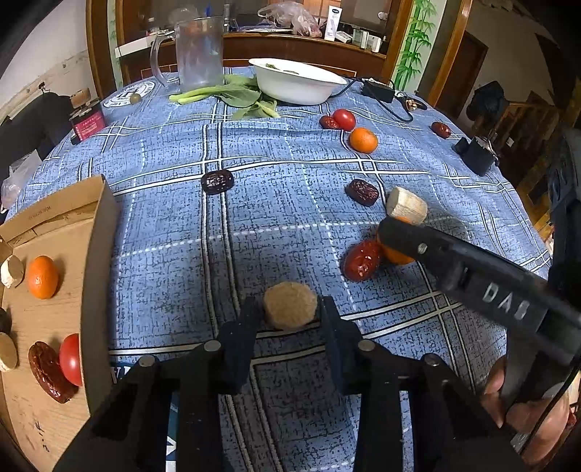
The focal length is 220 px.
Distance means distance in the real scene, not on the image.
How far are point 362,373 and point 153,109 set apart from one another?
40.8cm

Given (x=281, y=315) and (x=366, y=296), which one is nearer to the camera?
(x=281, y=315)

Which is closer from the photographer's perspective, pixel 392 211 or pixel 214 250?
pixel 214 250

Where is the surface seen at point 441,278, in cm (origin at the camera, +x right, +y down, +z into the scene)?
(6.2, 1.4, 7.5)

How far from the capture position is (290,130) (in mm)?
223

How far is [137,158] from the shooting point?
182 mm

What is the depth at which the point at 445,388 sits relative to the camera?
4.9 cm

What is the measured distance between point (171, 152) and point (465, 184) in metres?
0.381

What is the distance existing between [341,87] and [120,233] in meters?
0.465

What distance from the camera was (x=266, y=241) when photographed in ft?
0.497

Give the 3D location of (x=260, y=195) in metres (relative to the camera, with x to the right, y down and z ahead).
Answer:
(-0.023, -0.040, 0.175)

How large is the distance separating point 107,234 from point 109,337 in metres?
0.074

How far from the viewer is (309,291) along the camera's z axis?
12.0cm

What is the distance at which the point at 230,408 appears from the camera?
0.302ft

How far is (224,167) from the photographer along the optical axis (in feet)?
0.614

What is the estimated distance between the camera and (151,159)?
184mm

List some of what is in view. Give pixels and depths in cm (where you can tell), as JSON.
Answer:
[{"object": "orange", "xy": [363, 140], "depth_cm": 22.2}, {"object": "cardboard box", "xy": [97, 254], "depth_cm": 10.5}, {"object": "red date", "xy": [361, 259], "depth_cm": 13.6}, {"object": "clear pitcher", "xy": [198, 51]}, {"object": "red tin", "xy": [87, 121]}, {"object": "white bowl", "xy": [298, 85], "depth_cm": 24.2}]
